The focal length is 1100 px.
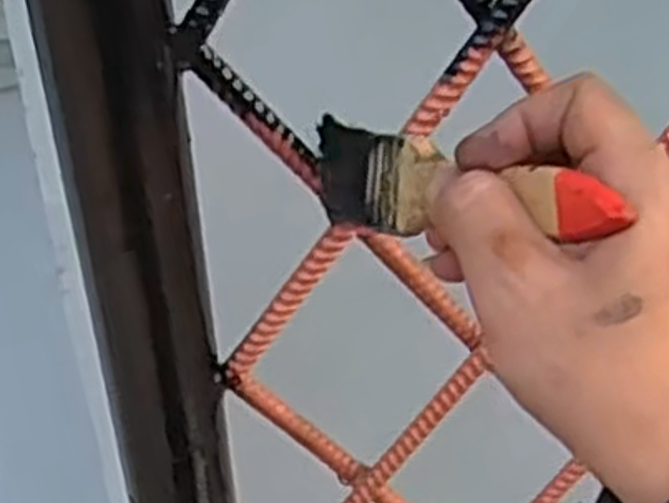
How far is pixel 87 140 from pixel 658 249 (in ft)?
0.717

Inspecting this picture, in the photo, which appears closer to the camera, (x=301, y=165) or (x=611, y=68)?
(x=301, y=165)

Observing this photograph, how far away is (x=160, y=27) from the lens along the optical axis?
0.393 metres

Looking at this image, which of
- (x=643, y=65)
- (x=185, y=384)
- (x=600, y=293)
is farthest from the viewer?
(x=643, y=65)

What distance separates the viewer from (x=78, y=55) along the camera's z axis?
1.281 ft

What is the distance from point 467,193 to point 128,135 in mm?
156

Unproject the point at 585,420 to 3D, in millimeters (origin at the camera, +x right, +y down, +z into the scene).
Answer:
(65, 44, 284)

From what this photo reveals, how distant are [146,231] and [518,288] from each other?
192mm

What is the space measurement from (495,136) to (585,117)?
0.092 feet

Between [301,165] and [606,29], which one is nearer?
[301,165]

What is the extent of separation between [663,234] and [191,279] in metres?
0.233

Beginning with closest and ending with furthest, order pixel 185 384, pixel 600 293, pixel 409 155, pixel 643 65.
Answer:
1. pixel 600 293
2. pixel 409 155
3. pixel 185 384
4. pixel 643 65

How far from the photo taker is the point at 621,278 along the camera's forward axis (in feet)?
0.919

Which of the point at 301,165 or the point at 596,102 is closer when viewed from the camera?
the point at 596,102

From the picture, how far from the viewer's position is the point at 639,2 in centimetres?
54.0

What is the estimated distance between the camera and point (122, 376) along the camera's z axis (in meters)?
0.474

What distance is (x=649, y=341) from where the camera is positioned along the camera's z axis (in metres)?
0.280

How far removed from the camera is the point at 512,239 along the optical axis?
0.969 feet

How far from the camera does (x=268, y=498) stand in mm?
610

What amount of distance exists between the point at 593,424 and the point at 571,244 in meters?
0.048

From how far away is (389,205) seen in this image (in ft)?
1.246

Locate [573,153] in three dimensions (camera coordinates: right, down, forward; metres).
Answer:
(0.069, -0.028, 0.311)

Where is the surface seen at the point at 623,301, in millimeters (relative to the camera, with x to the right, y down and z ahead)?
(75, 13, 280)
